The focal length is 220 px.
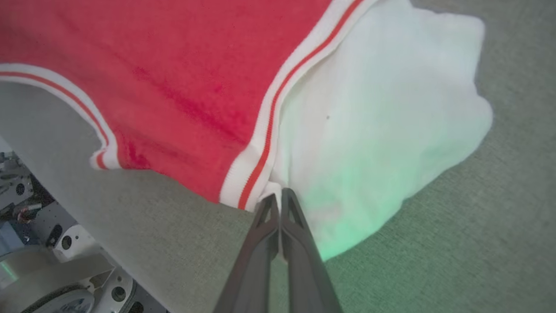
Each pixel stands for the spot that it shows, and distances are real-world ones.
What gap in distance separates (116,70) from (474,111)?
20.1 centimetres

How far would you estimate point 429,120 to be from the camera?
0.344ft

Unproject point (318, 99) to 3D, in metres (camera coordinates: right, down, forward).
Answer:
(0.021, -0.030, 0.114)

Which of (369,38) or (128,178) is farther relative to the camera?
(128,178)

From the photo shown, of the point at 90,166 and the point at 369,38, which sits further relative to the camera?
the point at 90,166

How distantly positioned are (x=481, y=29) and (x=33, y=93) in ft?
0.998

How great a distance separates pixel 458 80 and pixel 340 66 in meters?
0.057

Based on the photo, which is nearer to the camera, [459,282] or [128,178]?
[459,282]

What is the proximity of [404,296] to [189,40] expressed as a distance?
0.190m

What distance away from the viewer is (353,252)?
12.2 cm

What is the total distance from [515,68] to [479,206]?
77mm

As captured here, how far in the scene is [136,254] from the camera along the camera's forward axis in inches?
5.77

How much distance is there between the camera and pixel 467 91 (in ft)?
0.339

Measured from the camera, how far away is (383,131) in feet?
0.358

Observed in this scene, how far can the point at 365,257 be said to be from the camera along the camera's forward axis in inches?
4.76

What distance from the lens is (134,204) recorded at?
0.476ft

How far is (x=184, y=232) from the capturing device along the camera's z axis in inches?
5.47

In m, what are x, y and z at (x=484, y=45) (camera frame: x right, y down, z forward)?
(0.112, -0.060, 0.113)

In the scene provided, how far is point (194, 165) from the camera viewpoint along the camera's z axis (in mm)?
120

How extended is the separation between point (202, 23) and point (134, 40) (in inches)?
1.81

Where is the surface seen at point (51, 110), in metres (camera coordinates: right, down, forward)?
(-0.173, -0.035, 0.157)
